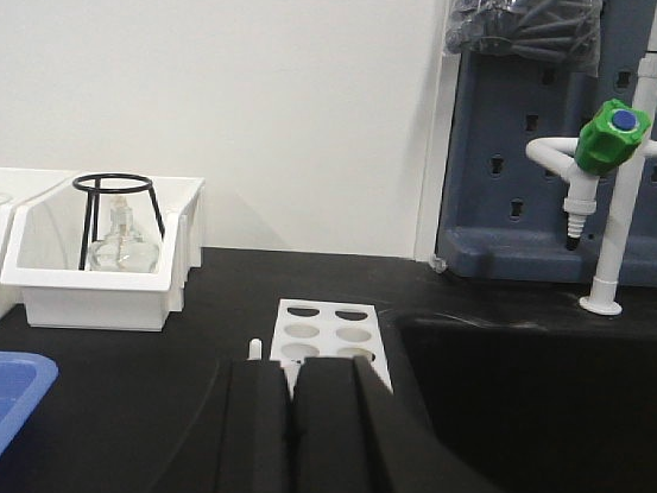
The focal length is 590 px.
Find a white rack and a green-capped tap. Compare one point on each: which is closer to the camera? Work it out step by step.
White rack: pixel (326, 327), depth: about 38.8 cm
Green-capped tap: pixel (613, 132), depth: about 43.1 cm
Depths: 38.8 < 43.1
Closer: white rack
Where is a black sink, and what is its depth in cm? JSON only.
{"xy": [529, 428], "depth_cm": 65.8}
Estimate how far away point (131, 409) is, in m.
0.455
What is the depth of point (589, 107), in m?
0.741
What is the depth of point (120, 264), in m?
0.624
